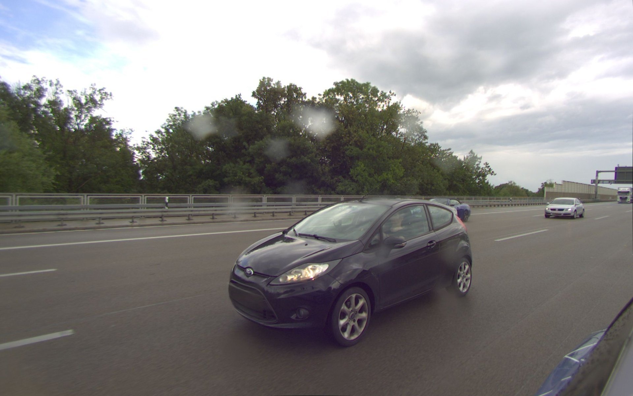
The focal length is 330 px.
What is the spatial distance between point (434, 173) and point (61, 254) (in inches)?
1463

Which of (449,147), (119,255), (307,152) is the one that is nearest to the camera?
(119,255)

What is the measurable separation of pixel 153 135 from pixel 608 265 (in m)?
51.0

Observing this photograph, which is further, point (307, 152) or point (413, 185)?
point (307, 152)

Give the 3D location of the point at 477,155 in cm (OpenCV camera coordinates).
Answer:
(2449, -552, 4851)

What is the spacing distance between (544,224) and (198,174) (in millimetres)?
38286

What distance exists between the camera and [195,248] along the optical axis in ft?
29.3

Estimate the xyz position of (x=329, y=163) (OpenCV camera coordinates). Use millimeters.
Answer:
(2258, -3844, 42735)

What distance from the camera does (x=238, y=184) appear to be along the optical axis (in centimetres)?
3959

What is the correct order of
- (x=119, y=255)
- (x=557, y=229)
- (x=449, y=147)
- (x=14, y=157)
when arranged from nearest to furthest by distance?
(x=119, y=255) < (x=557, y=229) < (x=14, y=157) < (x=449, y=147)

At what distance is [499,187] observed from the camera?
53.3 meters

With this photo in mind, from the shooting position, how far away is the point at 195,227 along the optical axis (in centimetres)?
1457

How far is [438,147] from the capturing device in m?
46.7

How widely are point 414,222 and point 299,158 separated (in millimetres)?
33432

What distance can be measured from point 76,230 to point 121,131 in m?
45.9

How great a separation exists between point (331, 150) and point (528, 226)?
92.6ft

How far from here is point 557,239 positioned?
1120cm

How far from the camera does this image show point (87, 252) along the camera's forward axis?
27.0 ft

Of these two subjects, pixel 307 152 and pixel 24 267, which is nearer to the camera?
pixel 24 267

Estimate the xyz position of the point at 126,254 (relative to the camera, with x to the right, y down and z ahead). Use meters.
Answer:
(-4.50, 1.41, 7.93)

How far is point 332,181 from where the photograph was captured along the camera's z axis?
3816 centimetres

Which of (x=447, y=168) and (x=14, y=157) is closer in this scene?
(x=14, y=157)

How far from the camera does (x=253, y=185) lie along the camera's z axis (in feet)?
123
